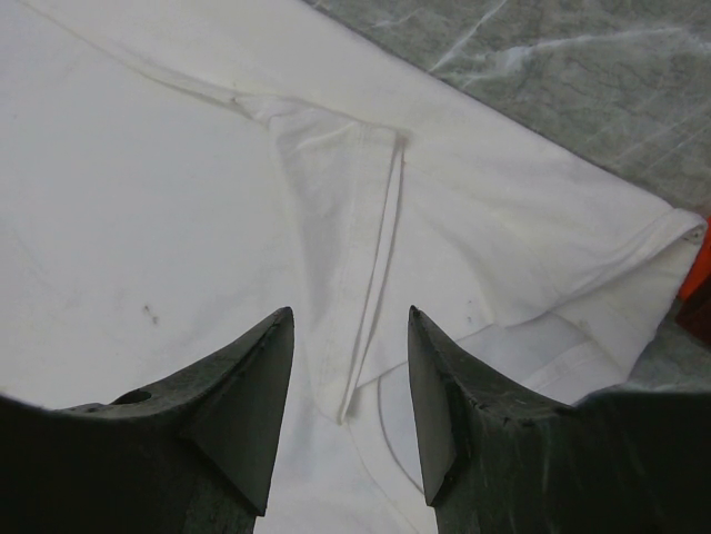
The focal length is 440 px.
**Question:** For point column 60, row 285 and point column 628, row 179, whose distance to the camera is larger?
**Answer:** Point column 60, row 285.

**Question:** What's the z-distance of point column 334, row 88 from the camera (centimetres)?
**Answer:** Roughly 26.3 cm.

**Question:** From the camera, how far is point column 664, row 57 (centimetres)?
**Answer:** Roughly 22.1 cm.

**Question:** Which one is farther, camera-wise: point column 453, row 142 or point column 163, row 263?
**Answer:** Point column 163, row 263.

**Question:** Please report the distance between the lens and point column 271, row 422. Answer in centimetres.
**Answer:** Roughly 11.6 cm.

